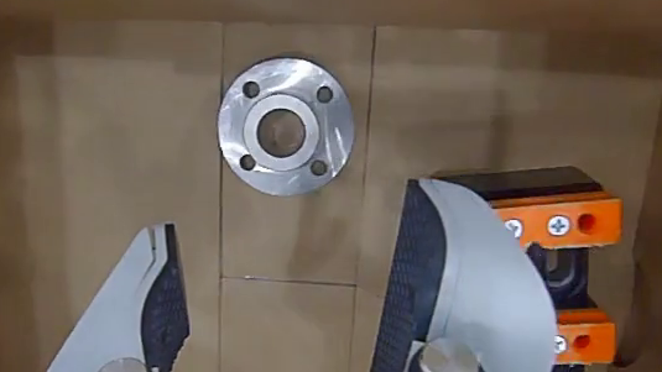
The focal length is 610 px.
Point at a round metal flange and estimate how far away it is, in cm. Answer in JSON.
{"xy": [283, 126], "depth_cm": 25.6}
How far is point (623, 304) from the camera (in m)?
0.257
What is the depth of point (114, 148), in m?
0.268
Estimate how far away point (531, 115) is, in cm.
24.7
